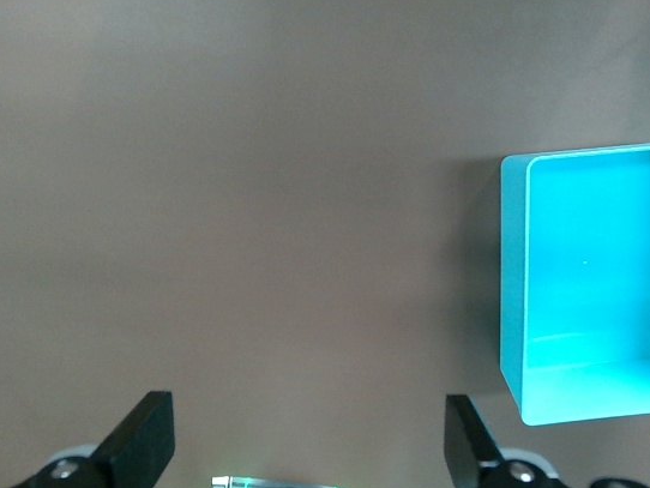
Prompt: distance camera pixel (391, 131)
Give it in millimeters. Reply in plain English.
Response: The camera is separated from pixel (391, 131) by 551 millimetres.

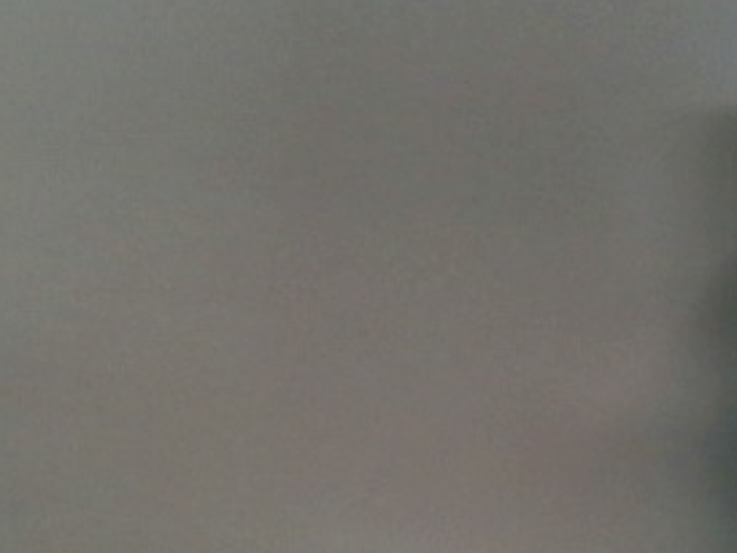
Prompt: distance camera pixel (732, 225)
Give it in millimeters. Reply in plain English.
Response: The camera is separated from pixel (732, 225) by 563 millimetres.

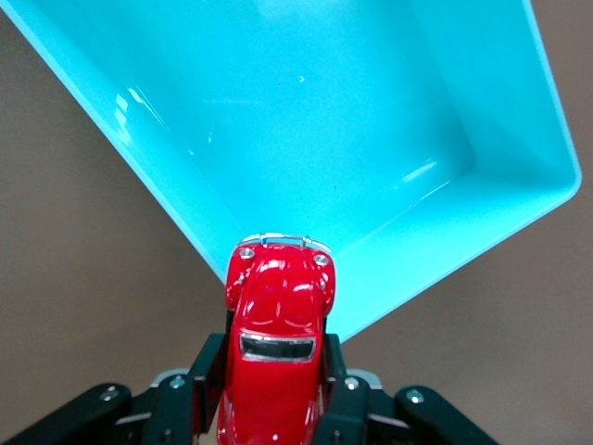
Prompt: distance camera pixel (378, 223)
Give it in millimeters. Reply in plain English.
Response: The camera is separated from pixel (378, 223) by 325 millimetres.

